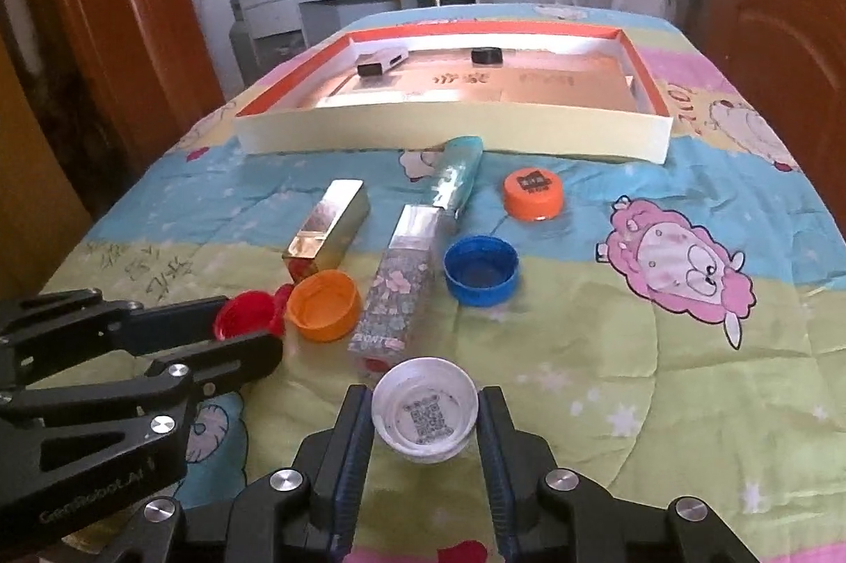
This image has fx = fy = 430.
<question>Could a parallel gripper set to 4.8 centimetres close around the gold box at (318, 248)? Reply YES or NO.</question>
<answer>YES</answer>
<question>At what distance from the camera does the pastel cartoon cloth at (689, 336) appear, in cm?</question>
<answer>14.7 centimetres</answer>
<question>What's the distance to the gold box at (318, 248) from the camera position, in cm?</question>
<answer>18.6 centimetres</answer>
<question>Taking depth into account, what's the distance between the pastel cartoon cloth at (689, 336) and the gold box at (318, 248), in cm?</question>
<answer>16.1 centimetres</answer>
